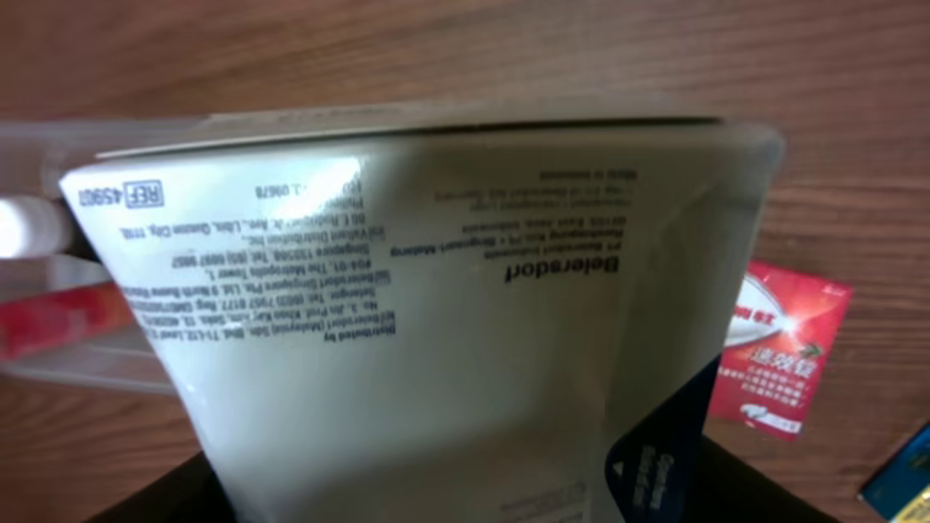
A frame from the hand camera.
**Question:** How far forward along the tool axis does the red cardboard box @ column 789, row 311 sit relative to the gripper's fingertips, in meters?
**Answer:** 0.139 meters

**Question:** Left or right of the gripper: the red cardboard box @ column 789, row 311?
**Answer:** right

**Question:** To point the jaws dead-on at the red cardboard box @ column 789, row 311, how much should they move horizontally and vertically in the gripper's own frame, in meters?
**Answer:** 0.170 meters to the right / 0.054 meters down

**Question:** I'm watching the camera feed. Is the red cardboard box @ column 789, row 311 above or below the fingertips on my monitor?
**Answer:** above

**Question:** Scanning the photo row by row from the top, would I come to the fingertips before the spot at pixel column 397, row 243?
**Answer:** no

